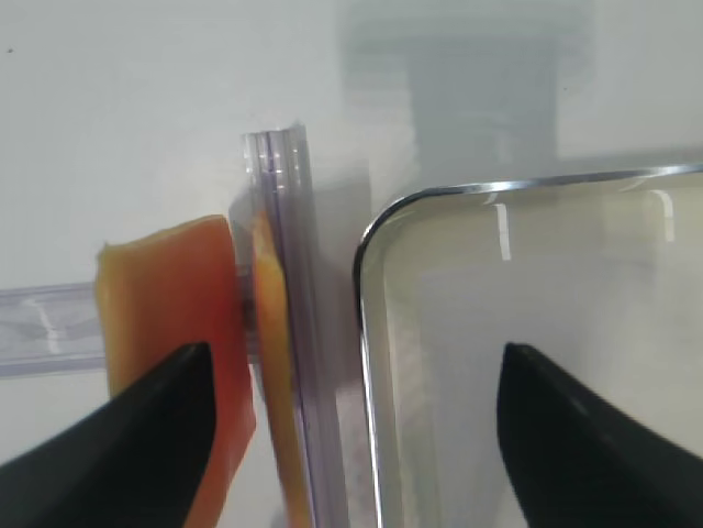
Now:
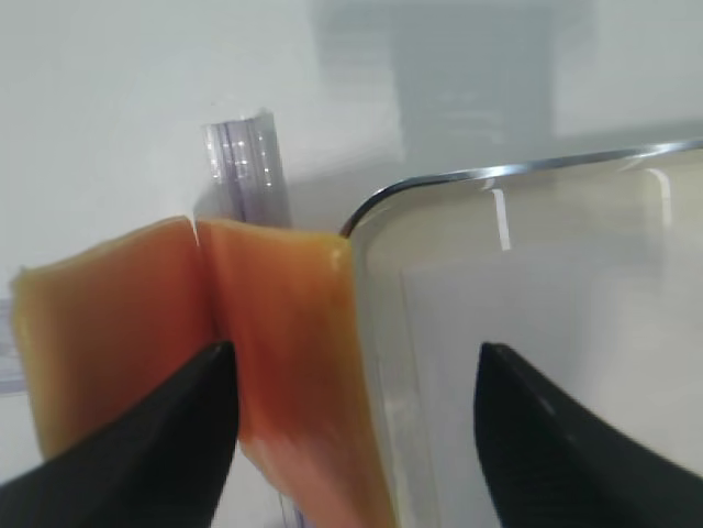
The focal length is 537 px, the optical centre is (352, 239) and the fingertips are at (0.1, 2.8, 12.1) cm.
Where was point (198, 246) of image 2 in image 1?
[233, 244]
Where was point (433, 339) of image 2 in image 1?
[443, 341]
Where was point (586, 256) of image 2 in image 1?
[587, 268]
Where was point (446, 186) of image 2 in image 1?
[458, 197]
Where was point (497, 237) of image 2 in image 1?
[499, 248]
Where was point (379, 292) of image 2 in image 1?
[395, 293]
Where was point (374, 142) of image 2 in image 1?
[394, 155]
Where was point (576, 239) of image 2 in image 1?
[578, 251]
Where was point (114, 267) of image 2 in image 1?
[172, 253]
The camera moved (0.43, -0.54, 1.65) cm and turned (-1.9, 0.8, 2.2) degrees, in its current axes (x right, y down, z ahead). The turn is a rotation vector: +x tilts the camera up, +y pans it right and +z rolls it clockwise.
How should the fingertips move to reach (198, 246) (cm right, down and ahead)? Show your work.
Same point in image 1: (233, 244)
Lens distortion: small
Without the rotation = (233, 244) rotated by (1.9, -0.8, -2.2) degrees = (225, 231)
Disparity in x = 225 - 198 = 27 px
Pixels from centre = 225 - 352 = -127 px
Depth = (focal length × move right - pixels from centre × move ahead) / disparity = (537 × 0.43 - (-127) × 1.65) / 27 = (230.91 - (-209.55)) / 27 = 440.46 / 27 = 16.3 cm
Right of the camera = (x - centre x) × depth / focal length = (198 - 352) × 16.3 / 537 = -4.7 cm
Down from the camera = (y - centre y) × depth / focal length = (246 - 239) × 16.3 / 537 = 0.2 cm
Offset = (right, down, depth) - fingertips = (-4.7, 0.2, 16.3) - (0.1, 2.8, 12.1) = (-4.8, -2.6, 4.2) cm
If I closed now, would that point be between the fingertips? no
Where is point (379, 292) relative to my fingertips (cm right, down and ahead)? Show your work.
Same point in image 1: (395, 293)
Lens distortion: small
Without the rotation = (395, 293) rotated by (1.9, -0.8, -2.2) degrees = (389, 273)
Disparity in y = 273 - 292 = -19 px
Pixels from centre = 273 - 239 = 34 px
Depth = (focal length × move down - pixels from centre × move ahead) / disparity = (537 × (-0.54) - 34 × 1.65) / (-19) = (-289.98 - 56.1) / (-19) = -346.08 / (-19) = 18.2 cm
Right of the camera = (x - centre x) × depth / focal length = (379 - 352) × 18.2 / 537 = 0.9 cm
Down from the camera = (y - centre y) × depth / focal length = (292 - 239) × 18.2 / 537 = 1.8 cm
Offset = (right, down, depth) - fingertips = (0.9, 1.8, 18.2) - (0.1, 2.8, 12.1) = (0.8, -1.0, 6.1) cm
If I closed now, would that point be between the fingertips? no
